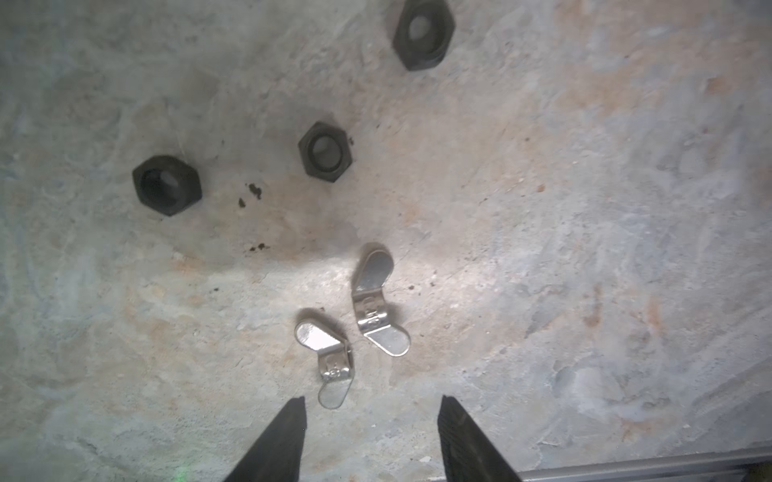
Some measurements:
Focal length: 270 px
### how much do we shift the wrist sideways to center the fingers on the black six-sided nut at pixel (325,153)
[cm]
left by 2 centimeters

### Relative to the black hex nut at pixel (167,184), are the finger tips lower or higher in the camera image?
lower

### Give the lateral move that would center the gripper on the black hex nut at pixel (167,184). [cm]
left by 9 centimeters

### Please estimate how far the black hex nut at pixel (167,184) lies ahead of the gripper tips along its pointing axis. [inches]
~2 inches

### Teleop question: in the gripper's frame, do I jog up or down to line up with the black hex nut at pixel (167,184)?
up

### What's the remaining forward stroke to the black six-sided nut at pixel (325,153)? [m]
~0.06 meters

